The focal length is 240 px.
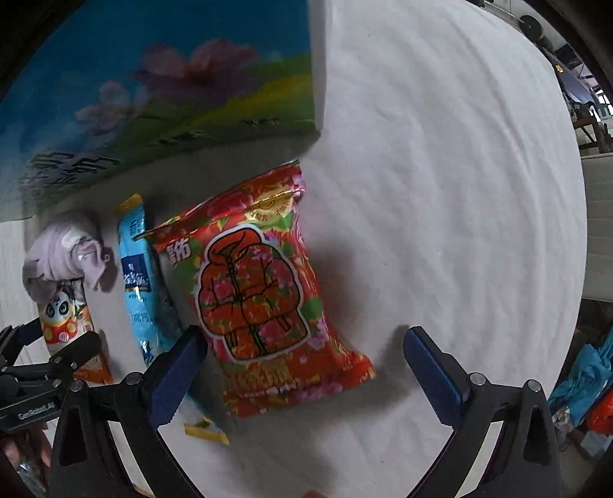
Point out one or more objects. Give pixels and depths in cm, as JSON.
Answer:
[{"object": "blue sachet", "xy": [140, 291], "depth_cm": 9.8}, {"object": "red flowered packet", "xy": [261, 299], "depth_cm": 8.9}]

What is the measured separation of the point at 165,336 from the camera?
0.10 m

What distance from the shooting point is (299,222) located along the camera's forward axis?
0.10 m

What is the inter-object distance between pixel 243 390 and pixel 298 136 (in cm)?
11.9

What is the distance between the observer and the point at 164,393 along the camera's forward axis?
0.06m

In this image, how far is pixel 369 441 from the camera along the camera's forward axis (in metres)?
0.10

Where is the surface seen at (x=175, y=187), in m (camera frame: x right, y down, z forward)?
(-0.066, -0.036, 0.104)

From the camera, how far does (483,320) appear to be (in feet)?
0.32

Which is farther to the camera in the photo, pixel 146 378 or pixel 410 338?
pixel 410 338

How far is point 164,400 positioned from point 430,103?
6.99 inches

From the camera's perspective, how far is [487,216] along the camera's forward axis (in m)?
0.09

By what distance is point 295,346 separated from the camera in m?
0.09

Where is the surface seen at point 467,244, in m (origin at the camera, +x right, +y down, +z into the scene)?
(0.080, -0.007, 0.096)

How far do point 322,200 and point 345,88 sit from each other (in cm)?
6.0

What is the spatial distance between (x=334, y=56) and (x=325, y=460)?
0.768 feet

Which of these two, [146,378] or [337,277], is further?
[337,277]

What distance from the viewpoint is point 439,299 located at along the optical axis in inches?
3.87
